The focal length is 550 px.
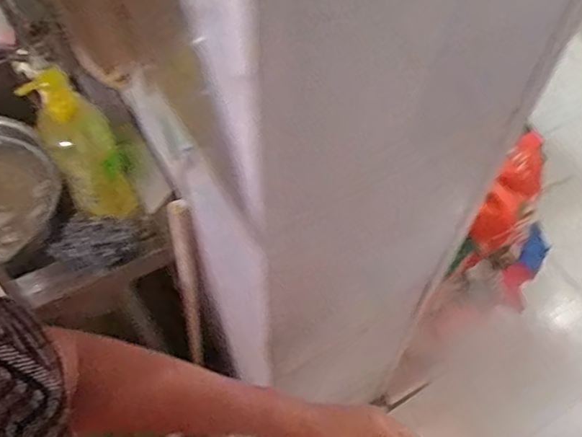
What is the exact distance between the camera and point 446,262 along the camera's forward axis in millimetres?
773

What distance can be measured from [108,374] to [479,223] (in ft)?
1.695

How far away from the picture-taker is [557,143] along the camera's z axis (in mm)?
1965

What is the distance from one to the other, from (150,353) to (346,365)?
53.0 cm

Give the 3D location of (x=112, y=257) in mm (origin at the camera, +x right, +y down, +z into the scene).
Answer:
(-256, 56, 807)

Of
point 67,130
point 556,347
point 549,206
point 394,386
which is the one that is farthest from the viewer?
point 549,206

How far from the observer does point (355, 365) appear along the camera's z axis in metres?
0.990

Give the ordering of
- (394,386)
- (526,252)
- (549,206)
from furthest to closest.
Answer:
(549,206) → (394,386) → (526,252)

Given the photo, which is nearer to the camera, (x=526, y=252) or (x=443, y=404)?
(x=526, y=252)

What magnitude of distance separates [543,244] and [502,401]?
47.6 centimetres

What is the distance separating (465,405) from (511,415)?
0.132 metres

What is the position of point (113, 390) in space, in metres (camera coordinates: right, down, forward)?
(-0.154, 0.149, 0.487)

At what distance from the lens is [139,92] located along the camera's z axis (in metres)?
0.614

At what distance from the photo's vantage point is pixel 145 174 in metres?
0.762

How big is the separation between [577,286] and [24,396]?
71.53 inches

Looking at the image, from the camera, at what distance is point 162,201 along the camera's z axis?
753mm

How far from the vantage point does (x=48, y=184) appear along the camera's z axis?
1.087 m

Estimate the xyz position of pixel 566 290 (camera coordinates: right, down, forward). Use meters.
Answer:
(0.895, 0.235, 1.736)

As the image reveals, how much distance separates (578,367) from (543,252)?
1.632ft

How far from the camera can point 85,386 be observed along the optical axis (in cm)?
47.9

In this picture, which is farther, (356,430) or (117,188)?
(117,188)

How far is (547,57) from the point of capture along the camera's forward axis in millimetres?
465

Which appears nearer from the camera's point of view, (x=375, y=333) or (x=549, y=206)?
(x=375, y=333)
